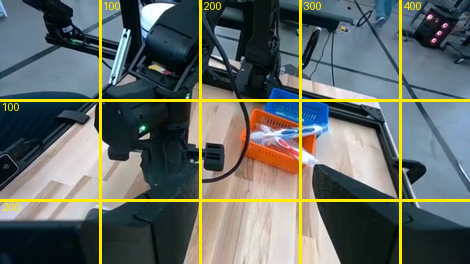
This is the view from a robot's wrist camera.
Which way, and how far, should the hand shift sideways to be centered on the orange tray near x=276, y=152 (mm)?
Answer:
About 71 mm to the right.
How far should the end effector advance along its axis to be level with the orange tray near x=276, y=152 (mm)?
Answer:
Roughly 337 mm.
